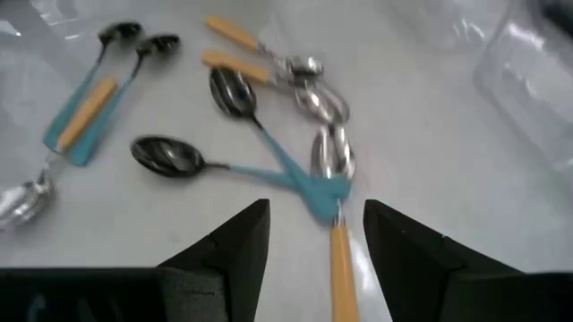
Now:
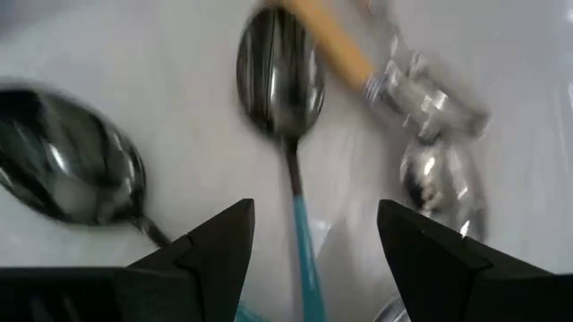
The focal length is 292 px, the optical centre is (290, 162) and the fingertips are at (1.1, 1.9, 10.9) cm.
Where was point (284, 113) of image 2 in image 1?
[240, 103]
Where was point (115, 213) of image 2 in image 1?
[196, 167]
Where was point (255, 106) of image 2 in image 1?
[228, 107]
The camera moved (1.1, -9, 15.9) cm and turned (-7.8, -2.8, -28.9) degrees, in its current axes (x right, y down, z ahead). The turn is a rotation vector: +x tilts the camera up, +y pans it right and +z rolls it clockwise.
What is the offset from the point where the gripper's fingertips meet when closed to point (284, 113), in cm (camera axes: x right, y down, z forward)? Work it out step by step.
Match in image 1: (240, 103)
Lens distortion: small
Corrected for the turn = (240, 103) rotated by (7.8, 2.8, 28.9) degrees = (298, 48)
Shift in y = 48 − 113 = -65 px
Pixels from centre = 48 − 162 = -114 px
Depth = (focal length × move down − pixels from centre × move ahead) ÷ shift = (292 × (-9) − (-114) × 15.9) ÷ (-65) = (-2628 − (-1812.6)) ÷ (-65) = -815.4 ÷ (-65) = 12.5 cm
Right of the camera = (x − centre x) × depth ÷ focal length = (284 − 290) × 12.5 ÷ 292 = -0.3 cm
Down from the camera = (y − centre y) × depth ÷ focal length = (113 − 162) × 12.5 ÷ 292 = -2.1 cm
From the fingertips = (right, down, depth) − fingertips = (-0.3, -2.1, 12.5) − (1.1, 1.9, 10.9) = (-1.4, -4.0, 1.6) cm
Between the fingers? no
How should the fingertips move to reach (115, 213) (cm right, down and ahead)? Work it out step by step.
Match in image 1: (196, 167)
Lens distortion: small
Corrected for the turn = (196, 167) rotated by (7.8, 2.8, 28.9) degrees = (229, 86)
Shift in y = 86 − 213 = -127 px
Pixels from centre = 86 − 162 = -76 px
Depth = (focal length × move down − pixels from centre × move ahead) ÷ shift = (292 × (-9) − (-76) × 15.9) ÷ (-127) = (-2628 − (-1208.4)) ÷ (-127) = -1419.6 ÷ (-127) = 11.2 cm
Right of the camera = (x − centre x) × depth ÷ focal length = (115 − 290) × 11.2 ÷ 292 = -6.7 cm
Down from the camera = (y − centre y) × depth ÷ focal length = (213 − 162) × 11.2 ÷ 292 = 2.0 cm
From the fingertips = (right, down, depth) − fingertips = (-6.7, 2.0, 11.2) − (1.1, 1.9, 10.9) = (-7.8, 0.1, 0.3) cm
Between the fingers? no
